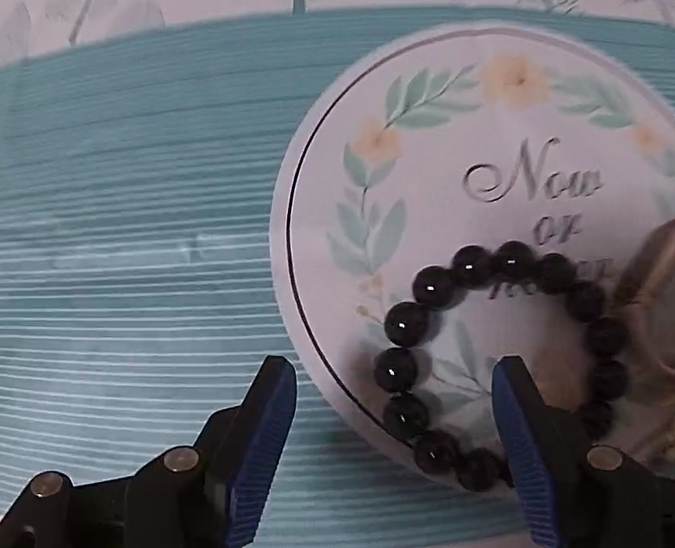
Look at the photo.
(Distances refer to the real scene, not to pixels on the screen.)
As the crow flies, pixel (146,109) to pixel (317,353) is 13.4 cm.
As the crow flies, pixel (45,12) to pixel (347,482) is 30.4 cm.
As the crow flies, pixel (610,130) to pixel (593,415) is 13.0 cm.
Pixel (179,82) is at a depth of 20.3 cm.
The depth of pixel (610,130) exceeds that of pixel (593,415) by 4.0 cm.
